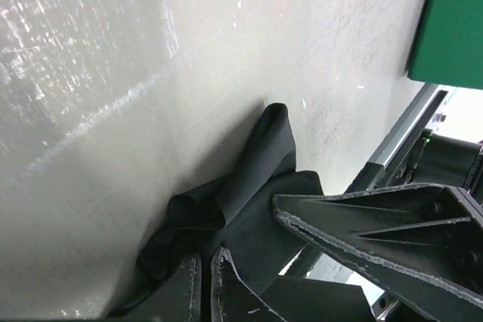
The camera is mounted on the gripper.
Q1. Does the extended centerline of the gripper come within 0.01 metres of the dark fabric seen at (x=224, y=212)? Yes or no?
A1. no

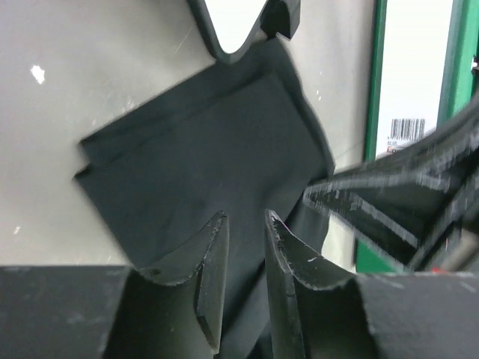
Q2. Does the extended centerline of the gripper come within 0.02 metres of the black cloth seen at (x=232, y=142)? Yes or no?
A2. yes

